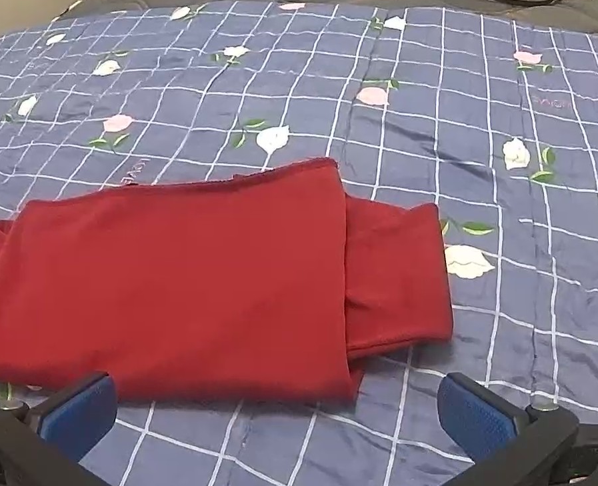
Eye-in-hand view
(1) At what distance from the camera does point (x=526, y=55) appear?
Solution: 69.9 cm
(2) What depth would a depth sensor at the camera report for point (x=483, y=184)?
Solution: 53.5 cm
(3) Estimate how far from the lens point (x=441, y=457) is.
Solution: 34.6 cm
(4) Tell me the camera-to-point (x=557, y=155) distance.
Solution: 54.2 cm
